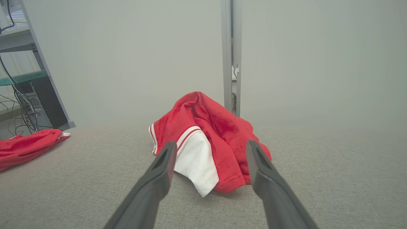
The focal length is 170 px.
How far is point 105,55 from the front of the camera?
0.86m

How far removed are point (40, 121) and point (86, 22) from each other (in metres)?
1.42

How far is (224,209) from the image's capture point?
0.22 metres

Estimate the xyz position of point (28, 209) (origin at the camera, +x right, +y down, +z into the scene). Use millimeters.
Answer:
(-275, 148, 252)

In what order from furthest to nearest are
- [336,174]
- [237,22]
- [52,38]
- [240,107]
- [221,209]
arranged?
[52,38] → [240,107] → [237,22] → [336,174] → [221,209]

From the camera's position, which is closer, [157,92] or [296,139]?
[296,139]

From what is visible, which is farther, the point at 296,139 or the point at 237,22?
the point at 237,22

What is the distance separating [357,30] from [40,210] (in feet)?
3.11

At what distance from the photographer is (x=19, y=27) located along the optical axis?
0.97 metres

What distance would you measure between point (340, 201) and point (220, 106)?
24.3 cm

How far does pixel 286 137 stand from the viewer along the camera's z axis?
39.3 centimetres

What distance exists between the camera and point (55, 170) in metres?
0.34

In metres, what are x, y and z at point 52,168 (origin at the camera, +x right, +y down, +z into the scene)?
(-0.310, 0.112, 0.343)

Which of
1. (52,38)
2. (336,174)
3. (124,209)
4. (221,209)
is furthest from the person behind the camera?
(52,38)

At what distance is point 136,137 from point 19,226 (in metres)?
0.26

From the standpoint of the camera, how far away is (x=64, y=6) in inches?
32.31

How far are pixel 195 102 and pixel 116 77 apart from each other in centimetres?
67.4

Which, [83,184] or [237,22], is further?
[237,22]

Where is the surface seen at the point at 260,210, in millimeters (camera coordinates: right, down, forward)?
(75, 127, 212)

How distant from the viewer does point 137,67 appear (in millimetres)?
841

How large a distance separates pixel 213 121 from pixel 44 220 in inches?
12.10

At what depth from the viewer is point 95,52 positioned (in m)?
0.87

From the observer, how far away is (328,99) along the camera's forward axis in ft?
2.22
